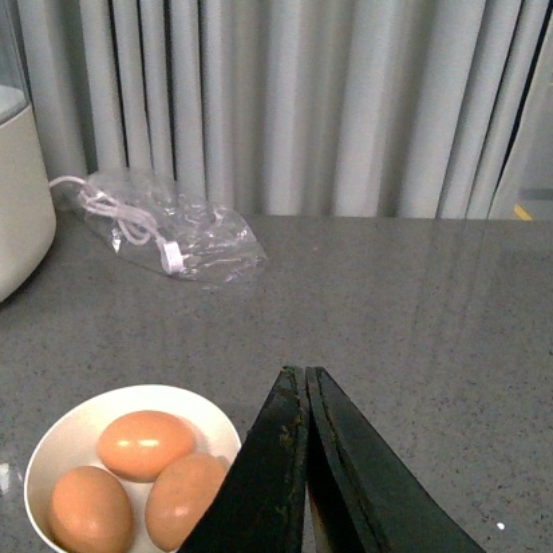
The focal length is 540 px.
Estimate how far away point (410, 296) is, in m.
0.53
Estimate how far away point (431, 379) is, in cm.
42.8
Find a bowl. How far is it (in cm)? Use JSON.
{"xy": [68, 443], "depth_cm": 32.1}
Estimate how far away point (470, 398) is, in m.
0.41
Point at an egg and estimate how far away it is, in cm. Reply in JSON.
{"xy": [90, 516], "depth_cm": 27.6}
